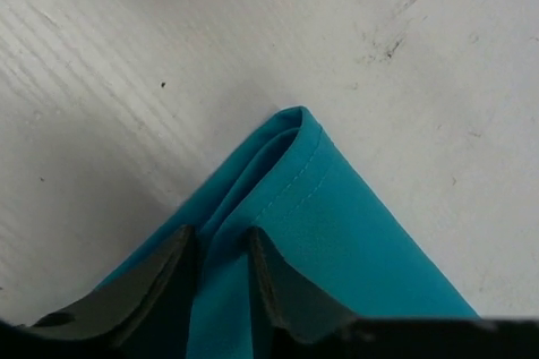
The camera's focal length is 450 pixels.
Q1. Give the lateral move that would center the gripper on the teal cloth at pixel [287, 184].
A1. 0.9 inches to the right.

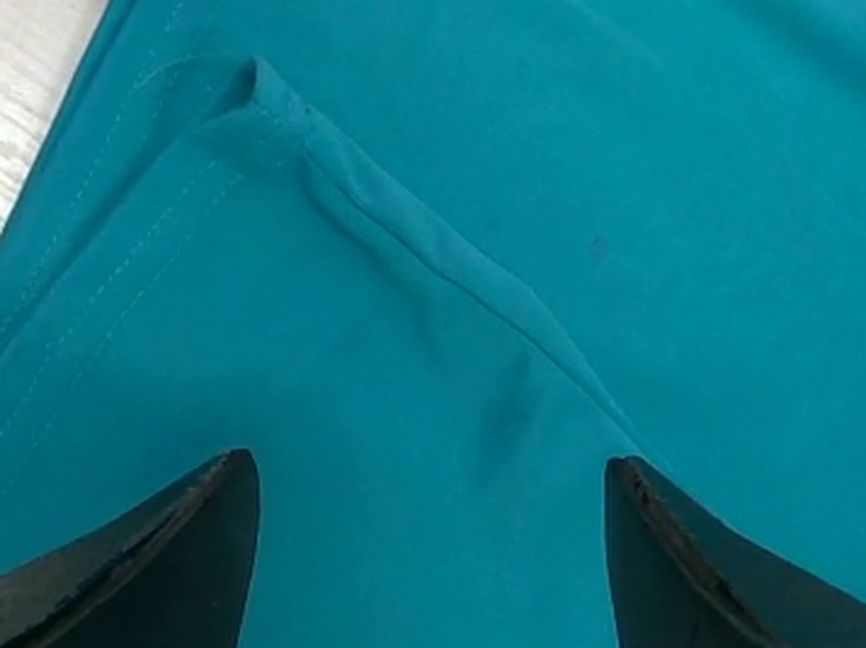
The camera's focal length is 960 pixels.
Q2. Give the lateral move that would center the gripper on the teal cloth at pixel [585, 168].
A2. 1.5 inches to the right.

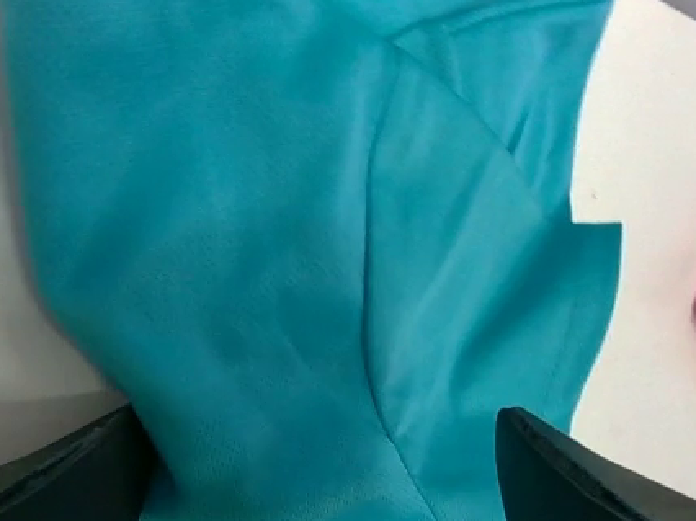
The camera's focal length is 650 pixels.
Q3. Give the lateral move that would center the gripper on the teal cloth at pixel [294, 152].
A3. 0.4 inches to the left.

